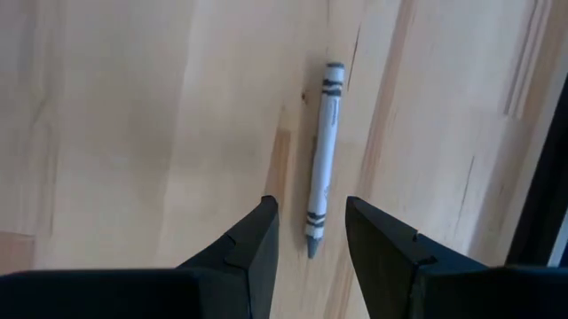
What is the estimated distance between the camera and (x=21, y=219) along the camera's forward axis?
124 mm

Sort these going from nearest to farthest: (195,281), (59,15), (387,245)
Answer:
(195,281)
(387,245)
(59,15)

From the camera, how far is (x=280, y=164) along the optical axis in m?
0.135

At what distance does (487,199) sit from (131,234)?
0.587 ft

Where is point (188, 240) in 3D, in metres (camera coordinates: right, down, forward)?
(-0.047, 0.038, 0.135)

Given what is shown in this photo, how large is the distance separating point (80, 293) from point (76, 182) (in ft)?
0.368

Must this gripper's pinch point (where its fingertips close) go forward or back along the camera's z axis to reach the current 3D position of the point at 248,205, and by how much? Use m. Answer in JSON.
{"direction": "forward", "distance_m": 0.027}

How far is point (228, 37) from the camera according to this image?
0.123 metres

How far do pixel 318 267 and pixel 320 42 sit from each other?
0.108 meters

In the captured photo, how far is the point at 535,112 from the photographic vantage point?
147 mm

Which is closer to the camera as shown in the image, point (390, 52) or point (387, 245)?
point (387, 245)

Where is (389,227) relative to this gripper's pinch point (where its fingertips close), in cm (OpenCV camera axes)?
(1.7, 0.0, -3.0)

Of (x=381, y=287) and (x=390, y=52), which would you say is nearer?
(x=381, y=287)

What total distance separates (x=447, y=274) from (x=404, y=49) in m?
0.111

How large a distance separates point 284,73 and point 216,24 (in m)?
0.035

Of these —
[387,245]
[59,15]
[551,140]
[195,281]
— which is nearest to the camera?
[195,281]

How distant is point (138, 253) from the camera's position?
133 mm

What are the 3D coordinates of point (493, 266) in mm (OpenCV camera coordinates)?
(113, 59, 159)

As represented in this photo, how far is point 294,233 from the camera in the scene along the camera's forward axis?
0.141 m

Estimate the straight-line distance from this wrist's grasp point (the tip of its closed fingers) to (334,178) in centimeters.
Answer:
3.3

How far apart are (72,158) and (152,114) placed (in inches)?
1.53

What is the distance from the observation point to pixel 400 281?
0.214ft

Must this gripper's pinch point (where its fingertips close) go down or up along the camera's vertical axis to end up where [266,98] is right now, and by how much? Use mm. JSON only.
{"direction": "up", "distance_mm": 46}

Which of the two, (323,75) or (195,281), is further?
(323,75)

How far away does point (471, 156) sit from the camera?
0.146 metres

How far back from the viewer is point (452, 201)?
149 mm

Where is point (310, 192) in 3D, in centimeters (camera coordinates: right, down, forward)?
(1.0, 1.6, 13.7)
